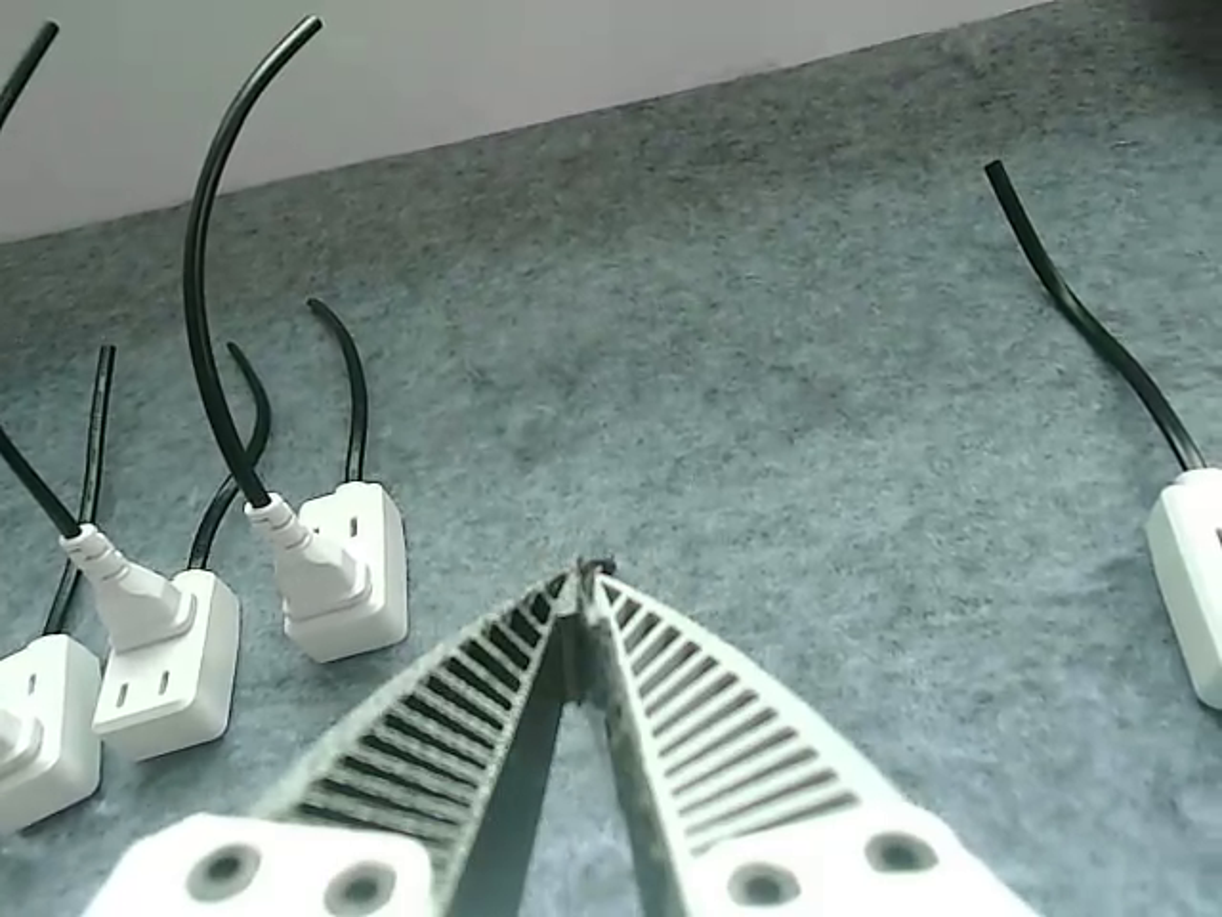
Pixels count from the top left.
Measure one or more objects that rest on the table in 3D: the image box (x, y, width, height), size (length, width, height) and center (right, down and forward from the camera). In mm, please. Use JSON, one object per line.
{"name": "white power socket", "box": [94, 569, 145, 191], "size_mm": [49, 29, 21], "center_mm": [-123, 58, 247]}

